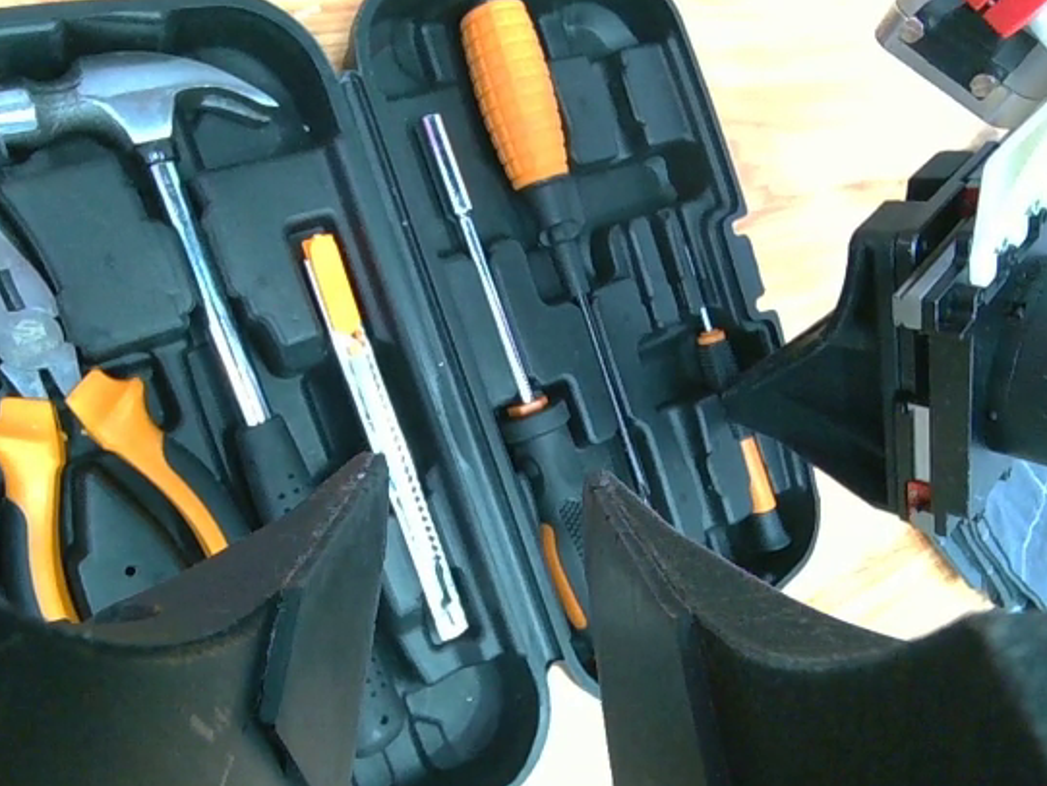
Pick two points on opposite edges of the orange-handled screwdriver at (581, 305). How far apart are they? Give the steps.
True span ≈ 18.0 cm
Edges: (486, 2), (641, 493)
Span in the image = √((641 − 486)² + (493 − 2)²) = 515 px
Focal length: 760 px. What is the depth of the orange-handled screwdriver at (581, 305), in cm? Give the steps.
Depth = focal length × true span ÷ span in the image = 760 × 18.0 ÷ 515 = 26.6 cm
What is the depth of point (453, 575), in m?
0.238
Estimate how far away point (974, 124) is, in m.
0.459
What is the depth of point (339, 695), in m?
0.106
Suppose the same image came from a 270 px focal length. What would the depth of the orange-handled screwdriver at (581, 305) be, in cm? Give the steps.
Depth = focal length × true span ÷ span in the image = 270 × 18.0 ÷ 515 = 9.4 cm
